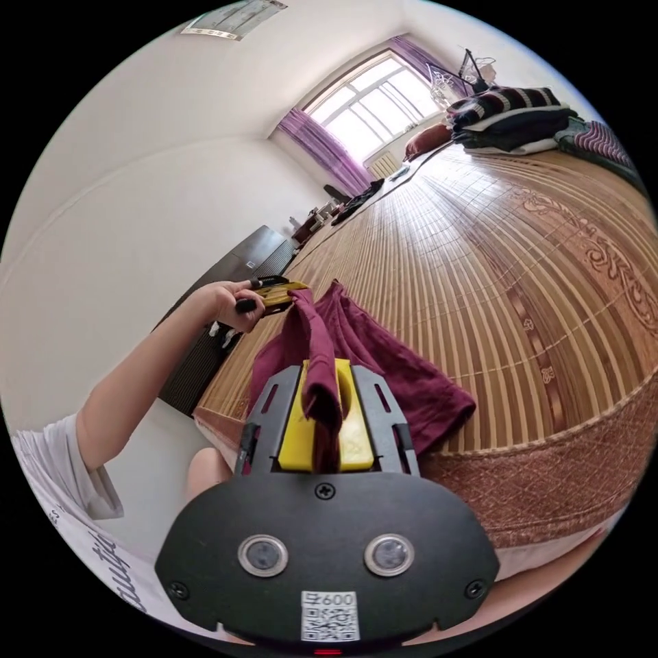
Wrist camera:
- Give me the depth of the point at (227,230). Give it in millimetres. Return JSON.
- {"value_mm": 1856}
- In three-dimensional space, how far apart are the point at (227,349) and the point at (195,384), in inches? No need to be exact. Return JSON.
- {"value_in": 15}
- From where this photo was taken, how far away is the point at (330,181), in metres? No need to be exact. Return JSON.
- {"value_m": 3.38}
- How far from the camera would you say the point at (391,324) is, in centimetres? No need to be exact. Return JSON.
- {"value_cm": 23}
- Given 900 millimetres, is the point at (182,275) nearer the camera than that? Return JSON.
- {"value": false}
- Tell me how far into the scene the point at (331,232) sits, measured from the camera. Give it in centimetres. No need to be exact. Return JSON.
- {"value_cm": 120}
